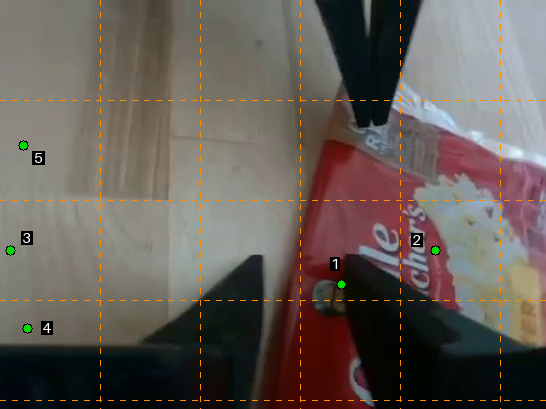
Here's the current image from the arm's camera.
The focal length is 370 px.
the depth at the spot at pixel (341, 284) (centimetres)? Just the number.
10.5
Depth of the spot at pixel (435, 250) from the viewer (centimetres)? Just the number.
11.8
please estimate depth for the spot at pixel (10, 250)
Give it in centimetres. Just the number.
9.0
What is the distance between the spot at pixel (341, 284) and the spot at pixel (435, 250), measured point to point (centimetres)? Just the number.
3.6
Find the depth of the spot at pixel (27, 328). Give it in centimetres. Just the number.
8.7
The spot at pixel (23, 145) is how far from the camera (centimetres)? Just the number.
9.7
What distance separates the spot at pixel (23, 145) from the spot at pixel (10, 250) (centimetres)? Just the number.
2.8
